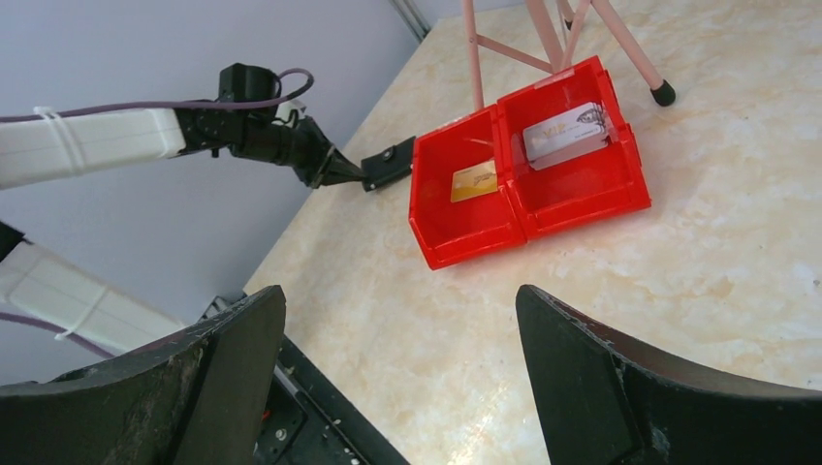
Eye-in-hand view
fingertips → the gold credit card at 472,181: 44 cm
